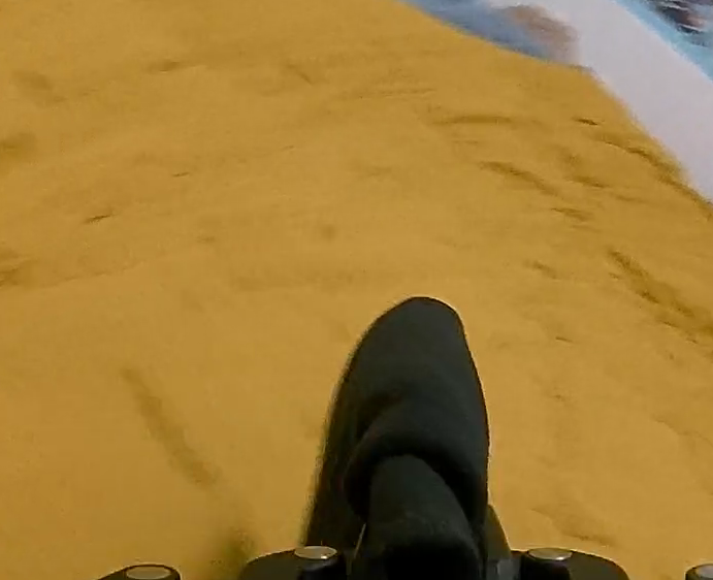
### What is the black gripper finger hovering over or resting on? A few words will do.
A wrinkled, mustard-yellow cloth

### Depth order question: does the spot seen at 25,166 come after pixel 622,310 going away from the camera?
No

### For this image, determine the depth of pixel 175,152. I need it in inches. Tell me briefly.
Approximately 21.5 inches.

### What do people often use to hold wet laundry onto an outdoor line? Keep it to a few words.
Clothes pegs (clothespins)

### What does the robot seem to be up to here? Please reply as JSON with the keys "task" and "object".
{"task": "reaching toward or handling fabric", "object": "mustard-yellow cloth"}

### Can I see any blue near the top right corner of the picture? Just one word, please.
Yes

